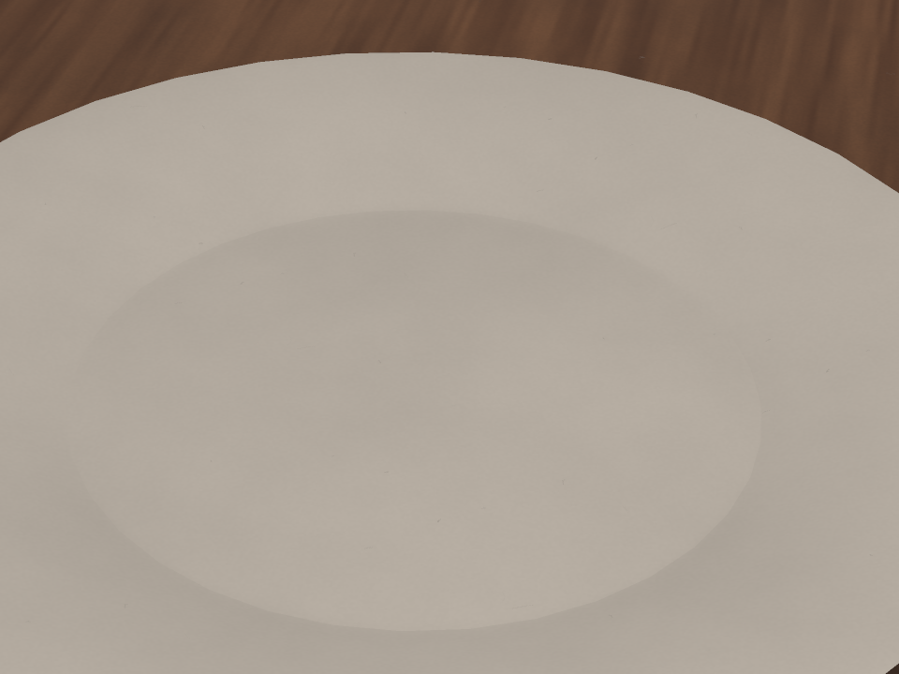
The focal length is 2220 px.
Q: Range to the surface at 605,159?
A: 48.7 cm.
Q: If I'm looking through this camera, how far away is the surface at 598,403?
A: 42.6 cm.
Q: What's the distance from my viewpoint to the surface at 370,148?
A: 49.1 cm.
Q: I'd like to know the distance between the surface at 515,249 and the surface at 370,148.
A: 4.5 cm.
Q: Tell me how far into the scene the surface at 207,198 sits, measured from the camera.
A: 47.6 cm.
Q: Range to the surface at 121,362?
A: 43.4 cm.
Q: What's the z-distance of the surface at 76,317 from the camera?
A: 44.3 cm.
